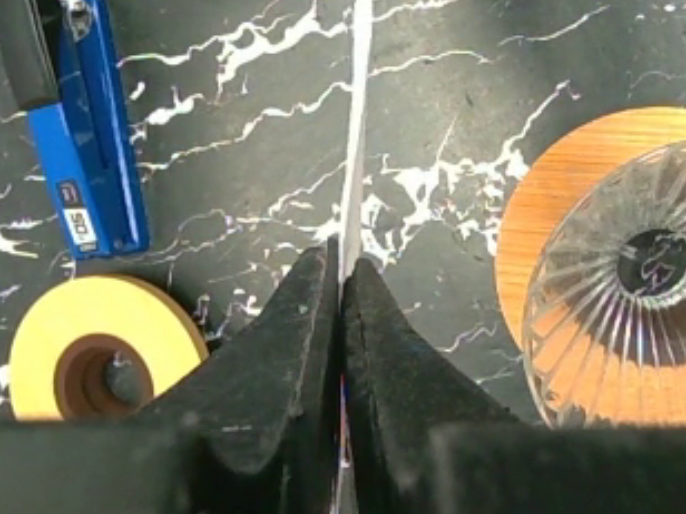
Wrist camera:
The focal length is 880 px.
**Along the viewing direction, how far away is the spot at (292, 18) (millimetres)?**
441 millimetres.

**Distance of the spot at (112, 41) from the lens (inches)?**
18.6 inches.

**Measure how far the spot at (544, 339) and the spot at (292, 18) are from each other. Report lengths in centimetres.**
23.7 centimetres.

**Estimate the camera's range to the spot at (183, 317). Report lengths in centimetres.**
45.9 centimetres.

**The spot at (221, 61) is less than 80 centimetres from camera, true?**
Yep.

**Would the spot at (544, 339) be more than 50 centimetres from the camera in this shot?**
Nope.

